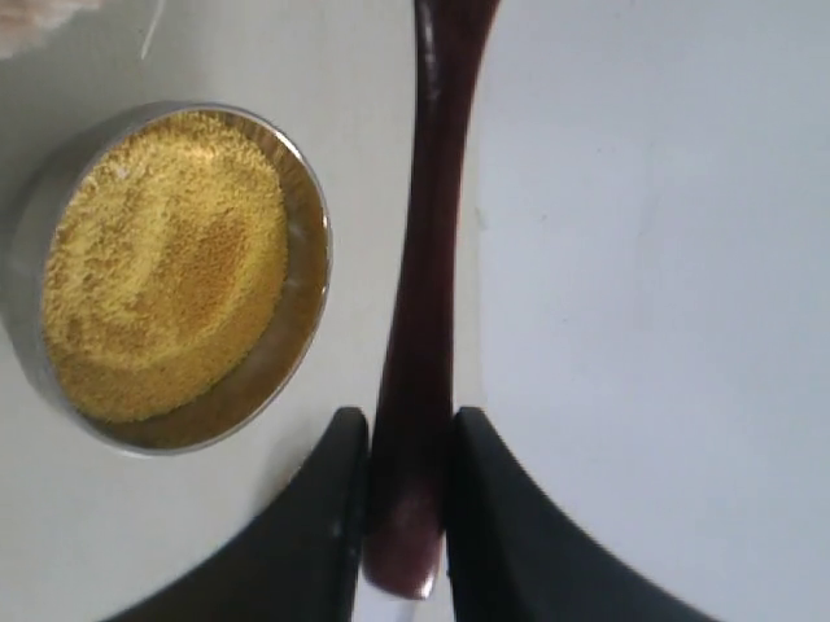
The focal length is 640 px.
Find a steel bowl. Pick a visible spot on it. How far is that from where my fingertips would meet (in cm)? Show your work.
Where the fingertips would meet: pixel (409, 452), depth ≈ 12.0 cm
Steel bowl: pixel (240, 395), depth ≈ 29.2 cm
Forward = object depth − fingertip depth = 29.2 − 12.0 = 17.2 cm
Right of the fingertips ≈ -7.8 cm
Down from the fingertips ≈ 2.0 cm
Distance = √(forward² + right² + down²) = √(17.2² + (-7.8)² + 2.0²) = 19.0 cm
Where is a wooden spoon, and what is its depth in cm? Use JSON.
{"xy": [407, 467], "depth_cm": 10.5}
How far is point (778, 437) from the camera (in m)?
0.50
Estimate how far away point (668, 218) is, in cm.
48.3
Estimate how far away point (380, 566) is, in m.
0.11
